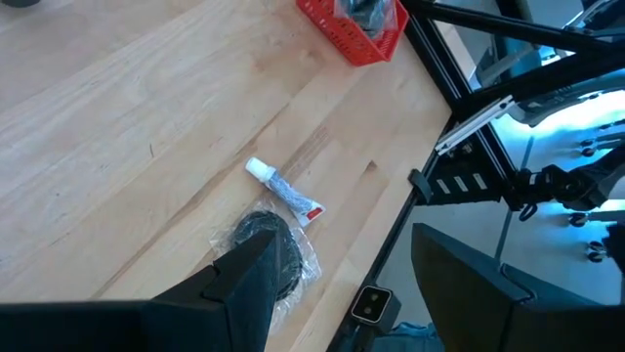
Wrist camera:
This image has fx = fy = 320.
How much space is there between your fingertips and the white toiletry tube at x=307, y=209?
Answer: Around 243 mm.
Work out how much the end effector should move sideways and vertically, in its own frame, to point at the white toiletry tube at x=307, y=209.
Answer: 20 mm to the left, then 96 mm down.
